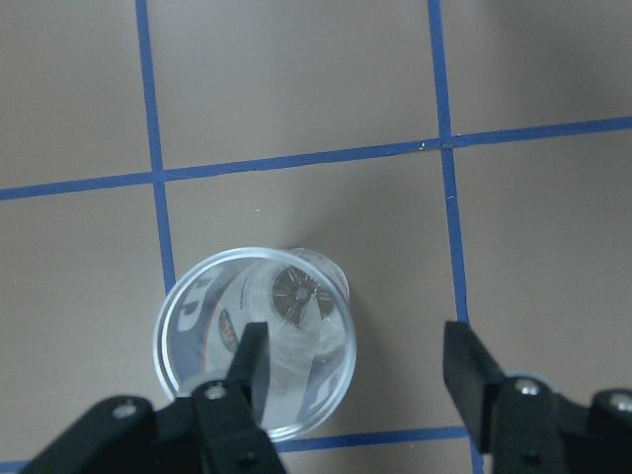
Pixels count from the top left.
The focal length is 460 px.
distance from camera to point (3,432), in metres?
0.398 metres
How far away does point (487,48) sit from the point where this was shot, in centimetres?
38.0 centimetres
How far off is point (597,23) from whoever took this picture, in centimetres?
37.5 centimetres
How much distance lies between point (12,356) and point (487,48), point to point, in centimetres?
48.1 centimetres
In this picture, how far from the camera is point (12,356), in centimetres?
39.8 centimetres
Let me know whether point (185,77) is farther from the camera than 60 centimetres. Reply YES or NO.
NO
